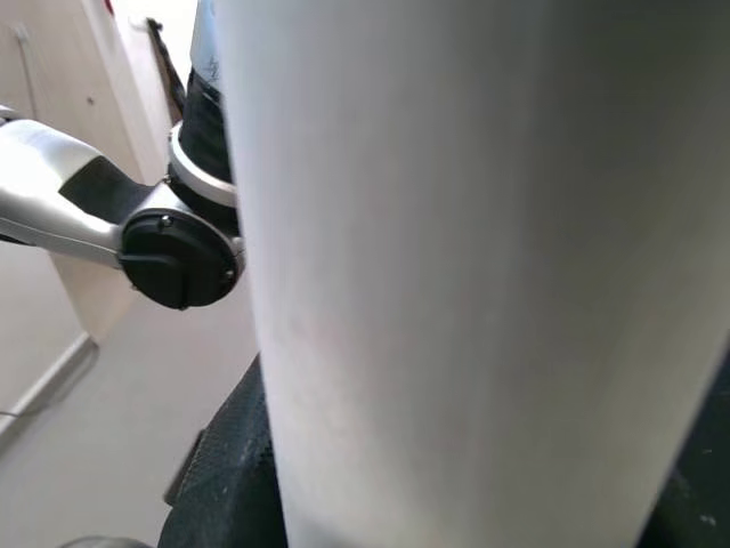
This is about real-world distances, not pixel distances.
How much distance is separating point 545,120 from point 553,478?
0.138ft

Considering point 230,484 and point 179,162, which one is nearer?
point 230,484

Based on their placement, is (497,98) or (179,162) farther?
(179,162)

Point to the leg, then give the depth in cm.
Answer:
[480, 275], 4.7 cm

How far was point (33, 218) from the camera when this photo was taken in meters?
0.268

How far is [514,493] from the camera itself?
0.188ft

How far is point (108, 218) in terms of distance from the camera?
0.276 metres

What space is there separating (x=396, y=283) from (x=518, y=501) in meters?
0.033

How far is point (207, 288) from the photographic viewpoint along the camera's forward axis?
0.276 m

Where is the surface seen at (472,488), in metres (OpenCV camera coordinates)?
(0.013, 0.027, 0.057)

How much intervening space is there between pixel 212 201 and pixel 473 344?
0.237 meters

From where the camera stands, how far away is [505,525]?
6.0 centimetres

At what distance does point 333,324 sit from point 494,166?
0.95 inches

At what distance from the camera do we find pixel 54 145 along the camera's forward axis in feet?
0.916

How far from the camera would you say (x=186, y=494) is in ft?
0.206

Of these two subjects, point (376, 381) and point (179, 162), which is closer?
point (376, 381)

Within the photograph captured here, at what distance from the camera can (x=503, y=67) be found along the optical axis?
0.040 metres

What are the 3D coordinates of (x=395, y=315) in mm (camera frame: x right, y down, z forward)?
(3, 5, 50)
